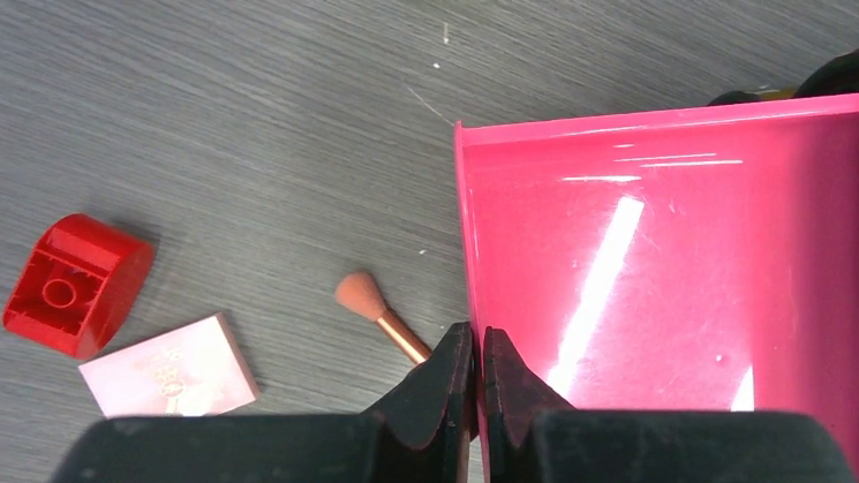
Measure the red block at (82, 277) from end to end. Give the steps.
Physical size ≈ 6.1 cm
Endpoints: (48, 347), (108, 225)
Size in the image = sqrt((108 - 48)^2 + (347 - 225)^2) = 136 px
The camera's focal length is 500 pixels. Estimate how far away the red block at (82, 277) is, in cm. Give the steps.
Distance = focal length * physical size / size in the image = 500 * 6.1 / 136 = 22.4 cm
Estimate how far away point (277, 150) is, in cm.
26.3
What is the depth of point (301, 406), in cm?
28.6
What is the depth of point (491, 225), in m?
0.17
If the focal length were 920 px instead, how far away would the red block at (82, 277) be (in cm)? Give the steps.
Distance = focal length * physical size / size in the image = 920 * 6.1 / 136 = 41.3 cm
